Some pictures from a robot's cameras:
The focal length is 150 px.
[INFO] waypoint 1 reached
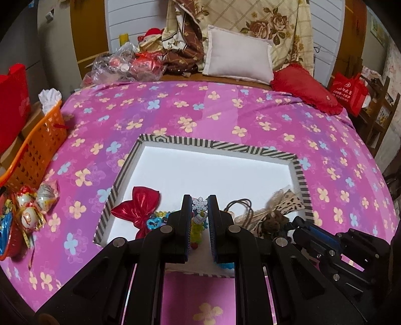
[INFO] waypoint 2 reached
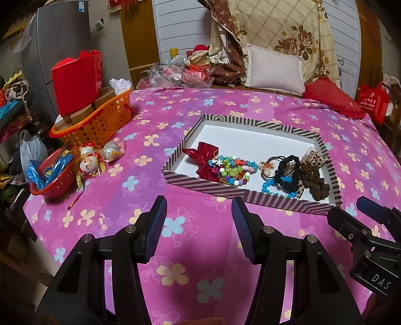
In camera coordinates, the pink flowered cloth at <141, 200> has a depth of 10.5 inches.
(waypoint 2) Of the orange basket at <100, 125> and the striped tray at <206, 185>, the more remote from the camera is the orange basket.
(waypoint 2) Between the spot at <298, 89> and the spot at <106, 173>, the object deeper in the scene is the spot at <298, 89>.
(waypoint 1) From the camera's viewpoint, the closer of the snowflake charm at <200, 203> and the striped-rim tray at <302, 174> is the snowflake charm.
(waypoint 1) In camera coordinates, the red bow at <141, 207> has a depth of 8.4 inches.
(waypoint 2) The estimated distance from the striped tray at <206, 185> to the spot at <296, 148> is 10.1 inches.
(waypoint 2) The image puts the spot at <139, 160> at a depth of 13.8 inches.
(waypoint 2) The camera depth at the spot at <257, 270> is 6.3 inches.
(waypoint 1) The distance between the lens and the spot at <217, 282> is 6.6 inches.
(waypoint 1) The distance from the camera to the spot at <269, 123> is 16.0 inches.
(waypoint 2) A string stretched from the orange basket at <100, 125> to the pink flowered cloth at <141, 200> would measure 11.3 inches.
